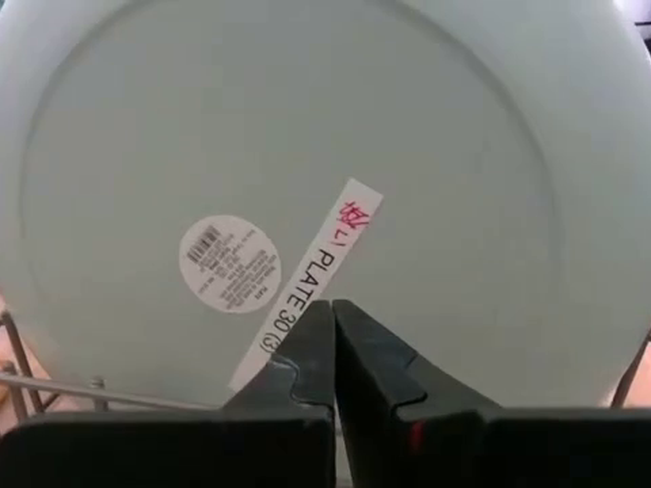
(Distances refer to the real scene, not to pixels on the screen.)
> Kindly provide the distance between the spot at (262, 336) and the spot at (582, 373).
4.2 inches
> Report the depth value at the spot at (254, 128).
5.3 inches
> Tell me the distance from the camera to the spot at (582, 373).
5.9 inches
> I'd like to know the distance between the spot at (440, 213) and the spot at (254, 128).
2.5 inches
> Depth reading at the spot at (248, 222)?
5.6 inches
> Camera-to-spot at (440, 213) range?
5.4 inches
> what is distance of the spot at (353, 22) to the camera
5.0 inches
